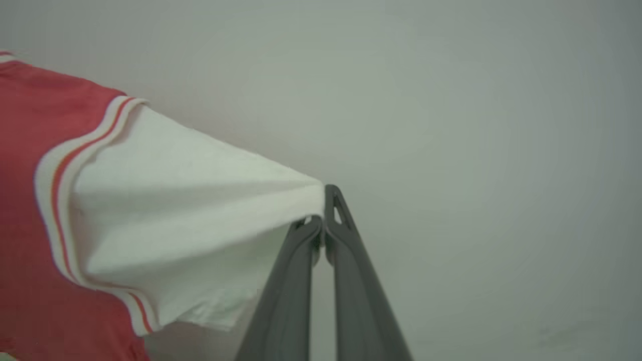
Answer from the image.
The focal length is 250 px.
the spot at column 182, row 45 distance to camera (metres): 0.201
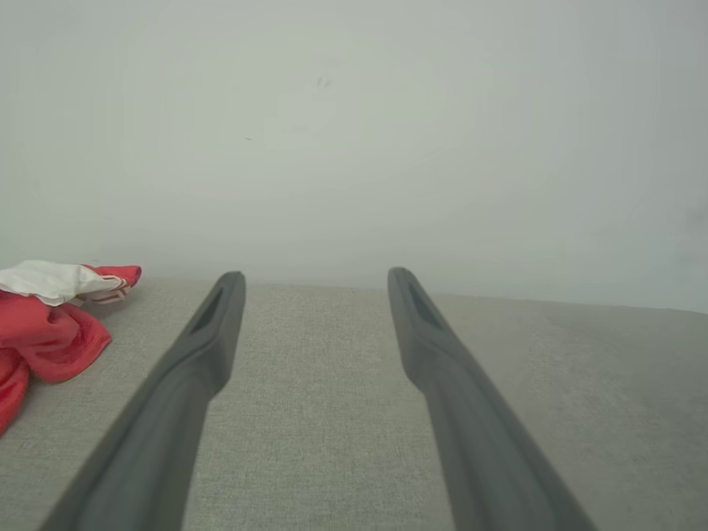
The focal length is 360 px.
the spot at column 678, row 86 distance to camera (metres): 0.575
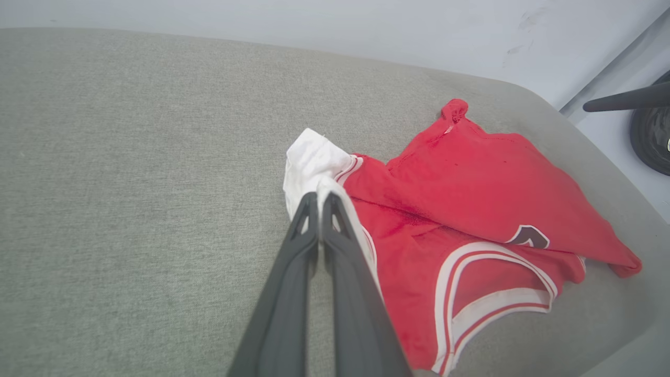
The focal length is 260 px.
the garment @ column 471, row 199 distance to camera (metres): 0.274
